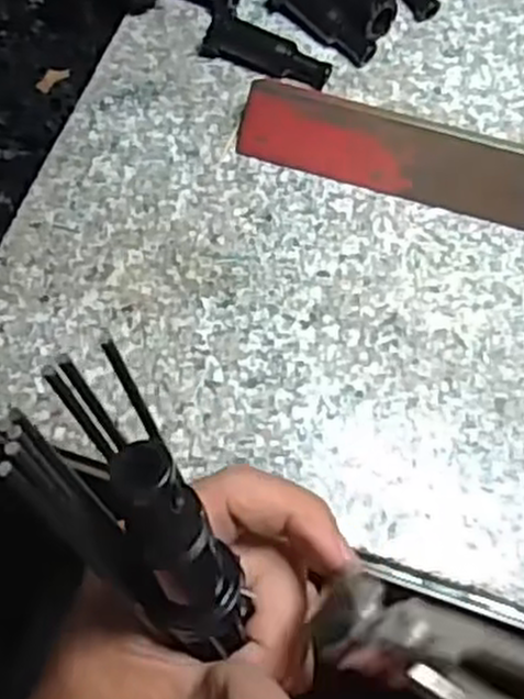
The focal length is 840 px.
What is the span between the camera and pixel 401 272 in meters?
0.39

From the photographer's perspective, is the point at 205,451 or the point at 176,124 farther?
the point at 176,124

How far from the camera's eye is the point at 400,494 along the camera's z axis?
34.8 cm

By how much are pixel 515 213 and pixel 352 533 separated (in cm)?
17.1

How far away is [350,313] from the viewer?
14.86 inches

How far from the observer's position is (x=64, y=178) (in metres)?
0.40

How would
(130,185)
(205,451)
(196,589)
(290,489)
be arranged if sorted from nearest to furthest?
(196,589)
(290,489)
(205,451)
(130,185)

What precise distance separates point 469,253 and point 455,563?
140 mm

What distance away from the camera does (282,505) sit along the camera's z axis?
0.24 metres

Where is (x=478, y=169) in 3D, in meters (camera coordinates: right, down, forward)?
(0.102, -0.085, 0.395)

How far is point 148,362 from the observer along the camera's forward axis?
363 mm

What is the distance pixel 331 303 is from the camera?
379mm

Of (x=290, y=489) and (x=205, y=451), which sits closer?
(x=290, y=489)

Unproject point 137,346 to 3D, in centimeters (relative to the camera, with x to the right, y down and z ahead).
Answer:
(-5.4, -0.2, 36.6)

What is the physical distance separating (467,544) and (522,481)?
0.116 feet

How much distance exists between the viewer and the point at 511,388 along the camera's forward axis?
1.206 feet

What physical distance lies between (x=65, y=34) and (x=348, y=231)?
0.20m

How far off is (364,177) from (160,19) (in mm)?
149

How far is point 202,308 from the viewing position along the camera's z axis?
37.5cm

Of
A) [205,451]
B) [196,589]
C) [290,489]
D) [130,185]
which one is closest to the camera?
[196,589]

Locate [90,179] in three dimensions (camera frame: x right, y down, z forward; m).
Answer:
(-0.083, -0.082, 0.399)

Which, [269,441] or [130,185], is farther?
[130,185]

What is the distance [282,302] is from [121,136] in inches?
4.74
